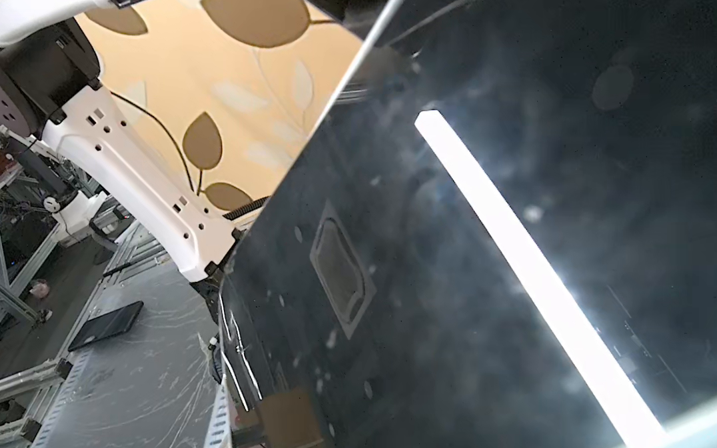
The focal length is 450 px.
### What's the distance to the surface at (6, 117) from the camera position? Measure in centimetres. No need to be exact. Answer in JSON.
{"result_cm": 36}

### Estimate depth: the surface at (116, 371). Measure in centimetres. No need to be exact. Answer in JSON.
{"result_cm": 65}

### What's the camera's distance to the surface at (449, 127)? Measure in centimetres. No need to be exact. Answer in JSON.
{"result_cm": 7}

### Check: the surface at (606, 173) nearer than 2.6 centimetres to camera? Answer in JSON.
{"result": false}

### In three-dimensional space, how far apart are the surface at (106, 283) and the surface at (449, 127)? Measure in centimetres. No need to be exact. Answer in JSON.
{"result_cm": 102}

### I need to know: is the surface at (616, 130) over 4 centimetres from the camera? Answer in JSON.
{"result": true}

